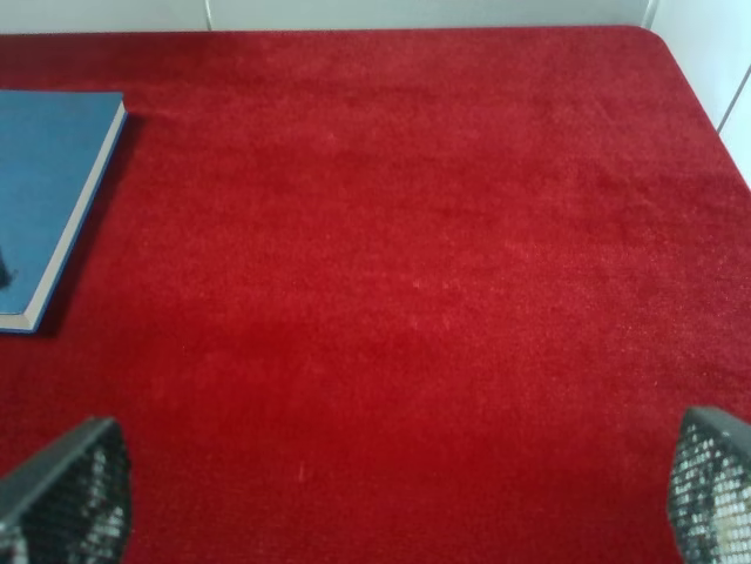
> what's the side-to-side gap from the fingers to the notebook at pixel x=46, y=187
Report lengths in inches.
left by 8.6
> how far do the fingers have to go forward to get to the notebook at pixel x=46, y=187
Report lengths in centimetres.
36.3
